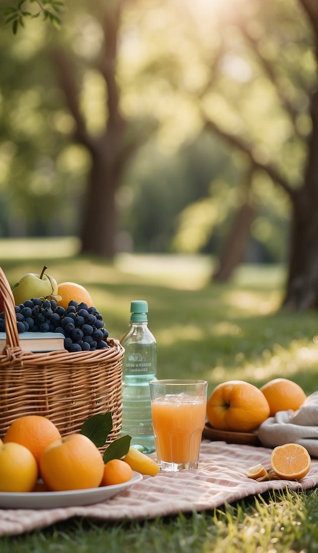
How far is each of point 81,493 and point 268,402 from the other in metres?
1.49

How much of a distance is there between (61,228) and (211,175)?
16.5 m

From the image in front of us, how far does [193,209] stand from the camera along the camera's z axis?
93.3 feet

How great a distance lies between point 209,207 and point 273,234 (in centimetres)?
1038

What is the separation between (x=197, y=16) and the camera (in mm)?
17025

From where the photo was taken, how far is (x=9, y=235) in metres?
57.2

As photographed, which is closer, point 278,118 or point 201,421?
point 201,421

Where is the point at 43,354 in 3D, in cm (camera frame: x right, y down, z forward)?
(-42, 28, 295)

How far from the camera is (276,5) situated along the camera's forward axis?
16359 mm

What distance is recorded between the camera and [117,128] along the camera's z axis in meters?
18.3

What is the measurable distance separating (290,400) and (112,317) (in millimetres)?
5704

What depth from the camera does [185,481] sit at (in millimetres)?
2993

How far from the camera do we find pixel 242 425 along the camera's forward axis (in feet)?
12.4

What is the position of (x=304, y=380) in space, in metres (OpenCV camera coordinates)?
(0.98, 0.70, 5.55)

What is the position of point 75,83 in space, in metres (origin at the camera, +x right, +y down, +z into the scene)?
(-1.79, -4.14, 17.33)

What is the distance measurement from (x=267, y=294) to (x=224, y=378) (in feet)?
32.1

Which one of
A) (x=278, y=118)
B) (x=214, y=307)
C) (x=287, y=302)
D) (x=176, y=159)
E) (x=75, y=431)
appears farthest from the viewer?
(x=176, y=159)

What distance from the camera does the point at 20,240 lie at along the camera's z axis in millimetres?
43213

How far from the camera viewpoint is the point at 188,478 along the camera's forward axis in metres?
3.04

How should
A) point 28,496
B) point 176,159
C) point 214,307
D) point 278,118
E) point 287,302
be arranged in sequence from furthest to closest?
point 176,159 > point 278,118 > point 214,307 > point 287,302 > point 28,496

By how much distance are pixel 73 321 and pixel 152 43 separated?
17.1 m

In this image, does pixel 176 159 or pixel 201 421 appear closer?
pixel 201 421

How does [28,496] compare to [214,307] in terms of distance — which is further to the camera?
[214,307]
